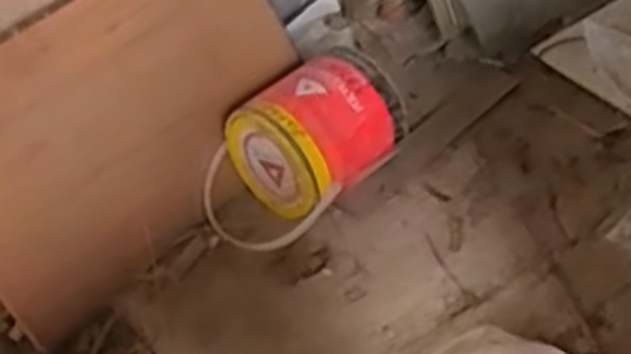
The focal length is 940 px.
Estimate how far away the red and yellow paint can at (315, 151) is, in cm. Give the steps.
Opposite edges: (207, 224), (381, 70)
Physical span ≈ 27.1 cm
Apparent span = sqrt((381 - 207)^2 + (224 - 70)^2) = 232 px
Distance = focal length * physical span / apparent span = 940 * 27.1 / 232 = 109.8 cm
